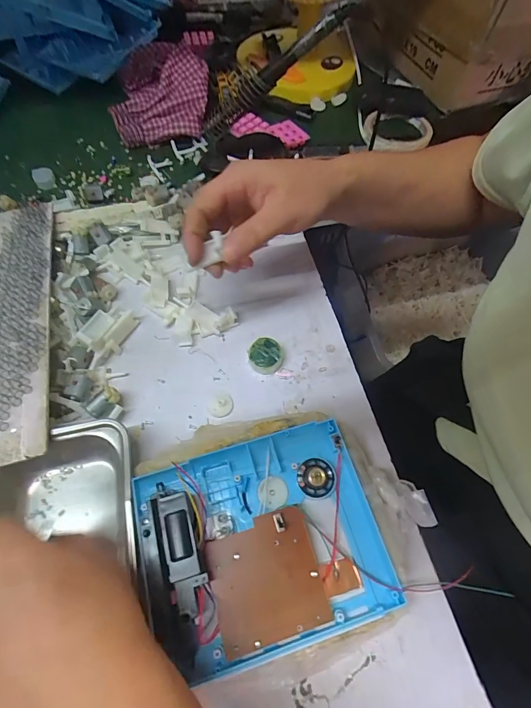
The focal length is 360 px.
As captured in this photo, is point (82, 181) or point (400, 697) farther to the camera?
point (82, 181)

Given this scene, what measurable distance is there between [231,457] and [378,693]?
0.19 metres

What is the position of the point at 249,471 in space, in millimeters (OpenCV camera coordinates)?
(-12, 91, 280)

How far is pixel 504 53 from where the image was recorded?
0.50 meters

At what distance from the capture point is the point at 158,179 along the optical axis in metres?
0.47

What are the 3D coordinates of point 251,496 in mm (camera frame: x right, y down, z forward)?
(-11, 108, 274)

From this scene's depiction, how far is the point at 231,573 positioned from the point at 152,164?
0.47m

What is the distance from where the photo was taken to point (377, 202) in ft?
1.06

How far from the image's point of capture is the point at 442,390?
39.7cm

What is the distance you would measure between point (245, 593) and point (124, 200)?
1.437ft

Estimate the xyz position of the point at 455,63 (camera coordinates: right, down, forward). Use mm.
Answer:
(285, -437, 542)

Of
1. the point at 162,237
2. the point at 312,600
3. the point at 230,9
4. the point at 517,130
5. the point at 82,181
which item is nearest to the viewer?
the point at 312,600

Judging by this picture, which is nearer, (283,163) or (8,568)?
(8,568)

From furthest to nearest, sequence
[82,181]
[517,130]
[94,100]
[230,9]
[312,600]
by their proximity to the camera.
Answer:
[230,9], [94,100], [82,181], [517,130], [312,600]

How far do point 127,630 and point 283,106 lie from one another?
2.042 feet

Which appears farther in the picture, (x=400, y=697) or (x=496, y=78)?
(x=496, y=78)

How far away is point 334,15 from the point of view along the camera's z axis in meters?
0.33

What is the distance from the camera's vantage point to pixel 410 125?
0.55 m

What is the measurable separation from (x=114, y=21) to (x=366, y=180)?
0.53 m

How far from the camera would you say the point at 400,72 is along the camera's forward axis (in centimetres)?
56.9

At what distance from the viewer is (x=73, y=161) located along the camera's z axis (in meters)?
0.48

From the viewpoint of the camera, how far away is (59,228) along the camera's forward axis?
0.41 m

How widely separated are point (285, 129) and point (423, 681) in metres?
0.61
